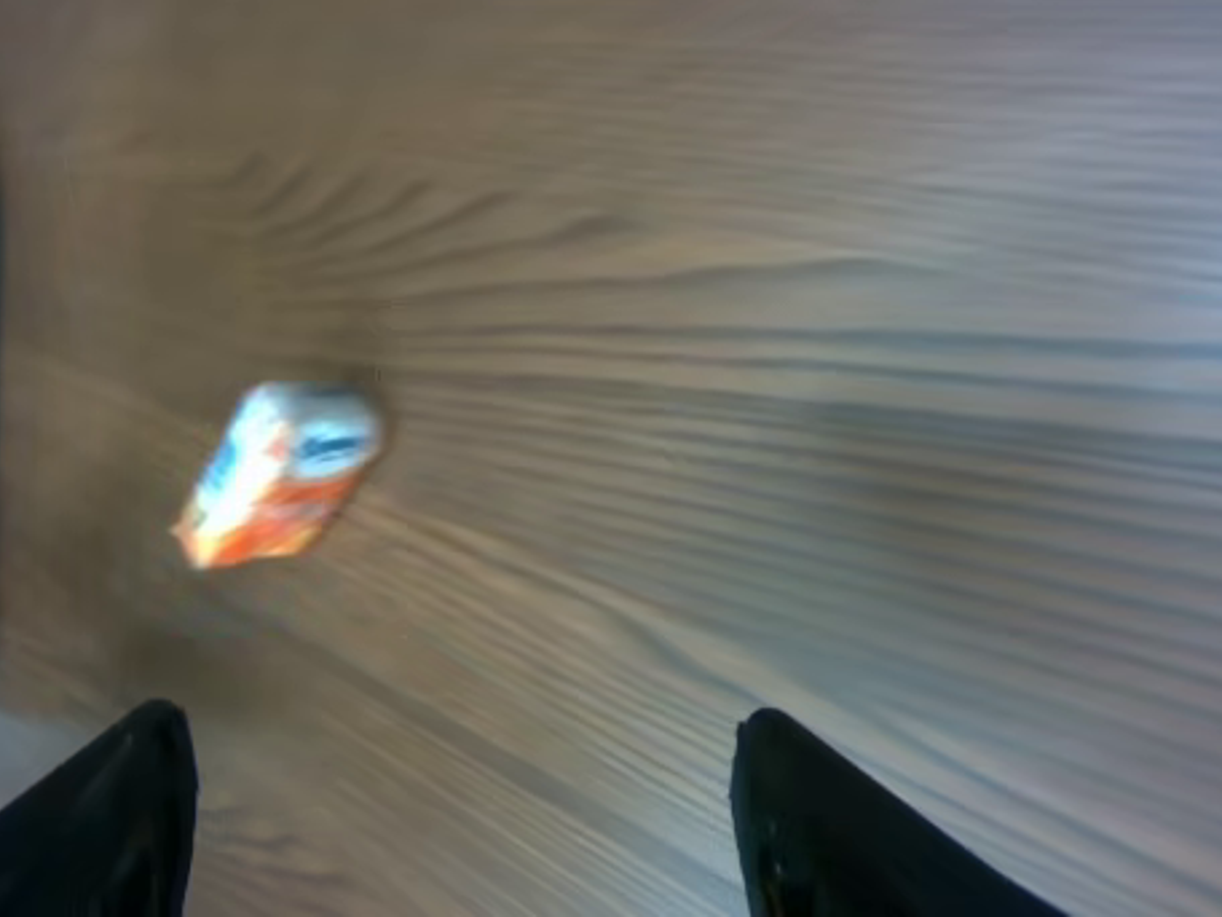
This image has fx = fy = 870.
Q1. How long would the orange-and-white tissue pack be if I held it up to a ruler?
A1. 83 mm

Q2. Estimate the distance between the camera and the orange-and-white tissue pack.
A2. 306 mm

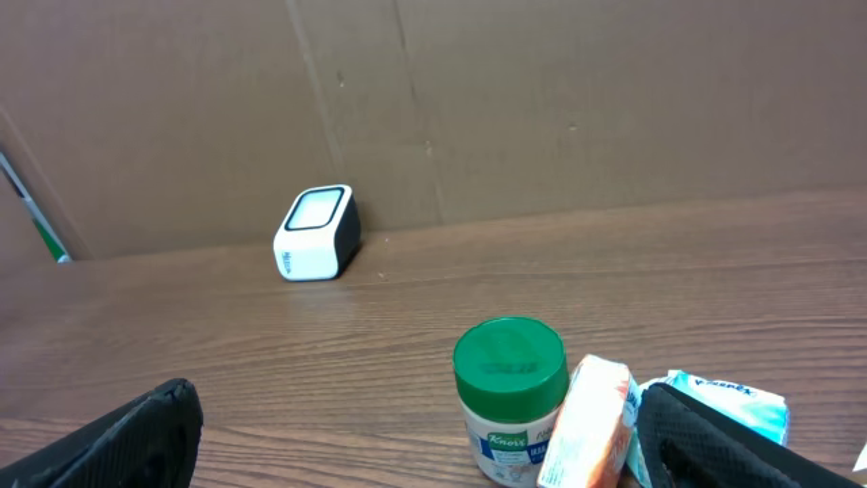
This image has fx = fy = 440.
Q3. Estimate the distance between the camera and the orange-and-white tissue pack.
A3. 224 mm

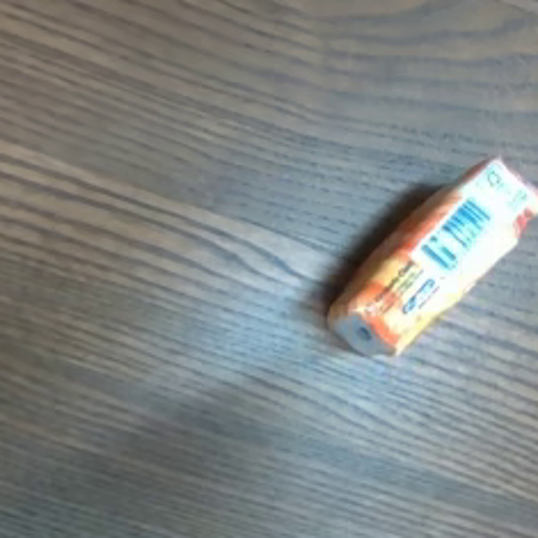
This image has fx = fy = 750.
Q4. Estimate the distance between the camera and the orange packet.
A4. 247 mm

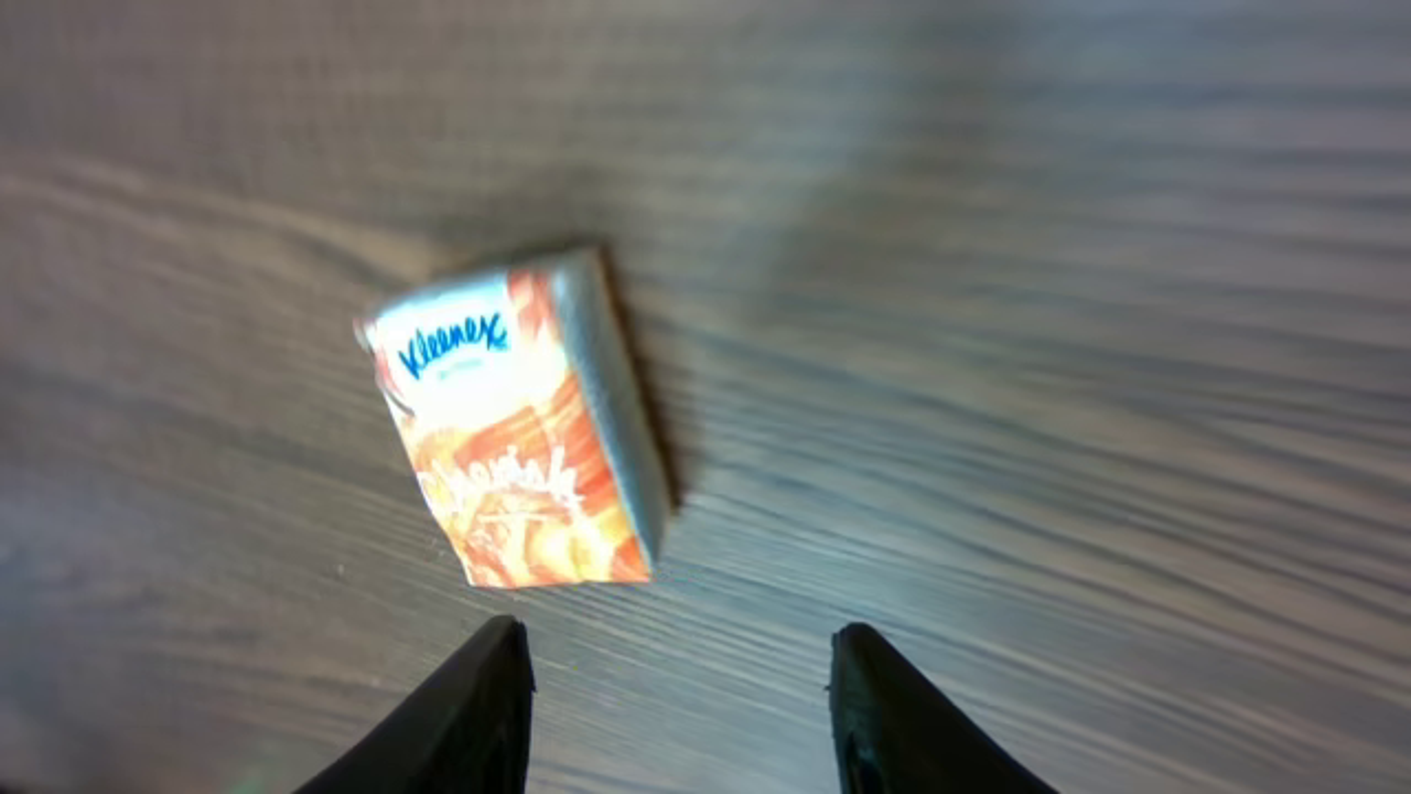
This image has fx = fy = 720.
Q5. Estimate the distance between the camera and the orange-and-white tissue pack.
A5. 149 mm

